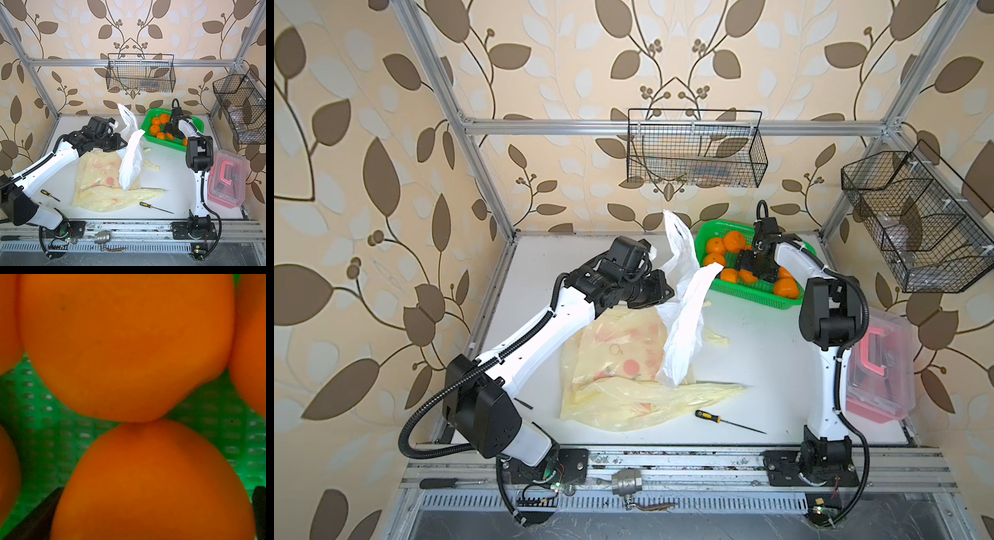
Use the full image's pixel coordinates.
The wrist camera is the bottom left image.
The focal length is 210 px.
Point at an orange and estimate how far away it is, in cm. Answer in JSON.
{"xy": [126, 307], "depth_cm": 5.6}
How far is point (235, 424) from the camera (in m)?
0.109
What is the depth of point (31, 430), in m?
0.128
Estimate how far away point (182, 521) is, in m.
0.061
